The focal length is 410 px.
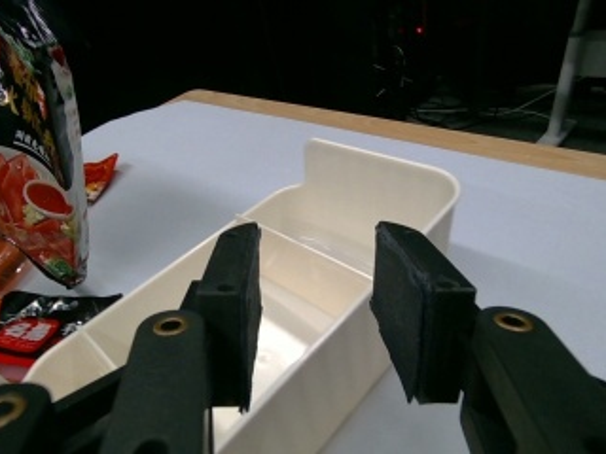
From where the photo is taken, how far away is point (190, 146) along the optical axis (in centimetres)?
53.3

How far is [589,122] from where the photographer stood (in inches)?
65.99

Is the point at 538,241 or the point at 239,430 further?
the point at 538,241

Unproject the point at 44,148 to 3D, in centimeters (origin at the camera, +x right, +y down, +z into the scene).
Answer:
(-16.6, -5.1, 25.5)

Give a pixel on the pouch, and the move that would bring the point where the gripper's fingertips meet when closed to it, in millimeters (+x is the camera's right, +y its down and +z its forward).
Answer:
(25,142), offset (-185, -62, 147)

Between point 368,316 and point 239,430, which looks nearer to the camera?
point 239,430

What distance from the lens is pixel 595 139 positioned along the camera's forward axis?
157.9 centimetres

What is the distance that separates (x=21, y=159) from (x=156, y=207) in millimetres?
170

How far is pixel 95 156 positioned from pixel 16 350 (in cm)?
34.8

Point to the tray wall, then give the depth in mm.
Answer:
[374,190], 273 mm

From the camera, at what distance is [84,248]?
11.79 inches

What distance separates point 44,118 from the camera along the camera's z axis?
0.805ft

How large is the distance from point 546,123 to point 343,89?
2.743 feet

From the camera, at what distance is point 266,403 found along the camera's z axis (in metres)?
0.14

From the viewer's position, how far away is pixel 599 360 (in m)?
0.23

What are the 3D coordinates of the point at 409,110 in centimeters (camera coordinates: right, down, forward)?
(50.7, -55.5, 198.6)

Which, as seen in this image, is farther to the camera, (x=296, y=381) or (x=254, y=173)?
(x=254, y=173)

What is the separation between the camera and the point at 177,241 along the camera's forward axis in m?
0.38

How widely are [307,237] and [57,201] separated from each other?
18.6 cm
